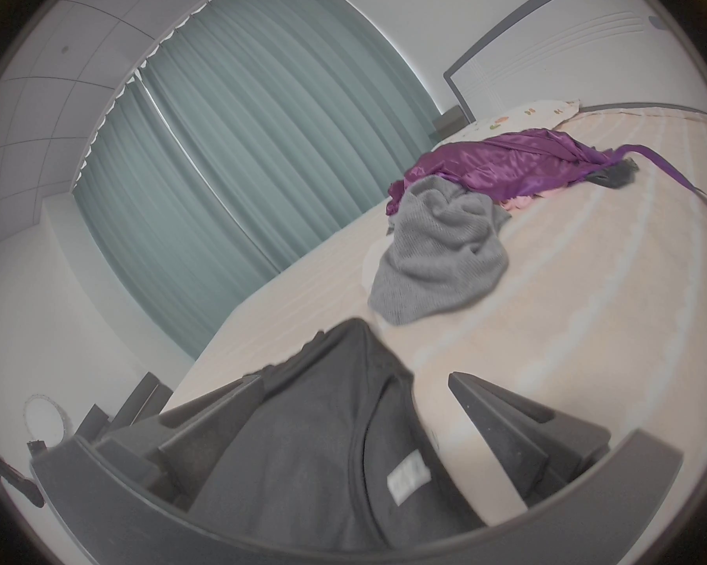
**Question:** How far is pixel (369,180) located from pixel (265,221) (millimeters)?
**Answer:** approx. 824 mm

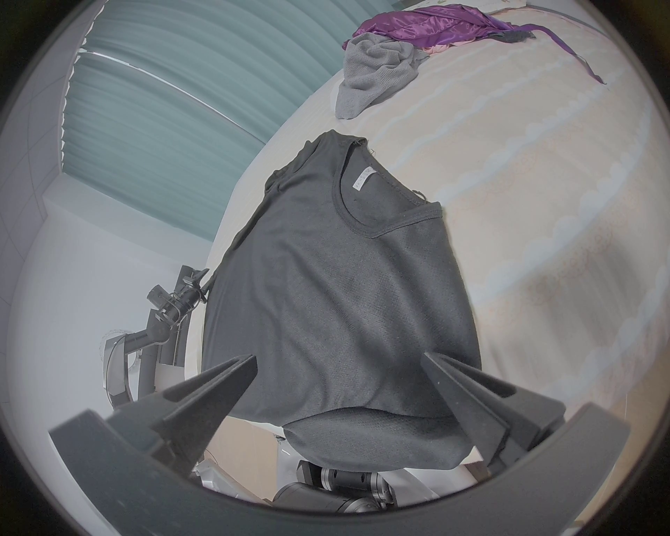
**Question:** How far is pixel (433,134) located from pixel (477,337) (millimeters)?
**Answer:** approx. 200 mm

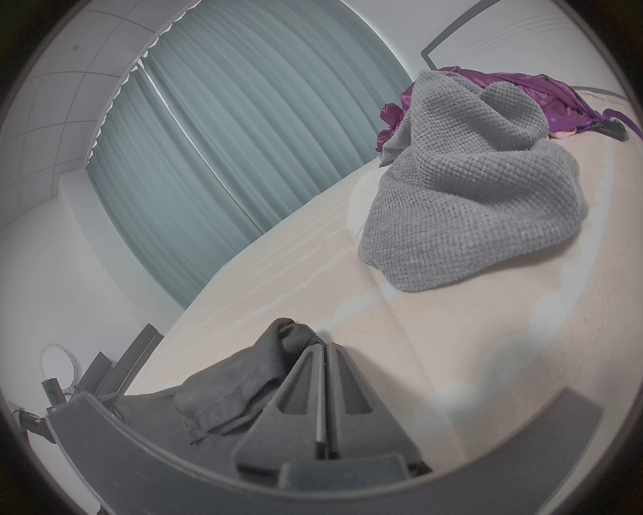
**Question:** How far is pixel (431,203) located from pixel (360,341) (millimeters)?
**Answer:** approx. 91 mm

